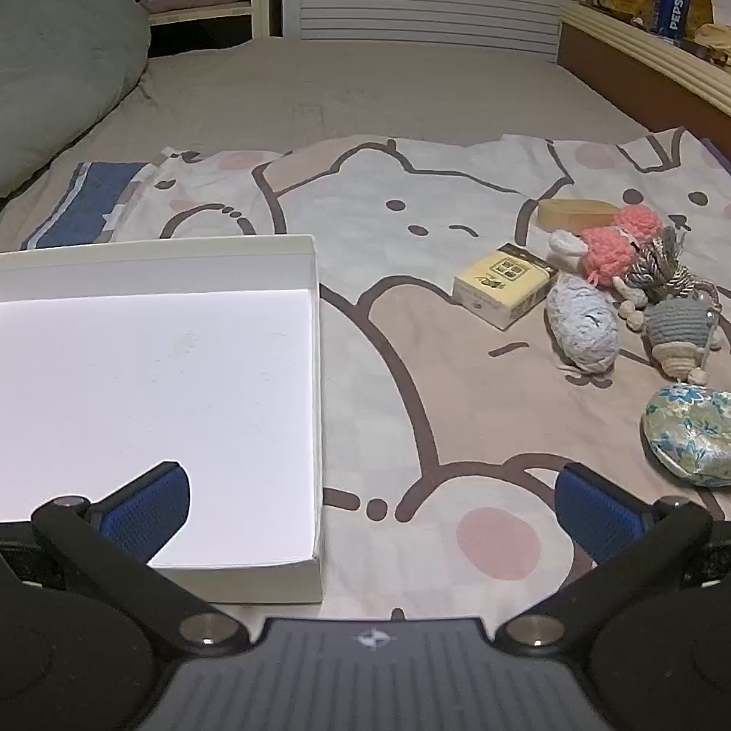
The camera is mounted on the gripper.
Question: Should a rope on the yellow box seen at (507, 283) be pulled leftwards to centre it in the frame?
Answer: yes

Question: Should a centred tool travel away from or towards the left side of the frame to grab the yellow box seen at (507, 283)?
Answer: away from

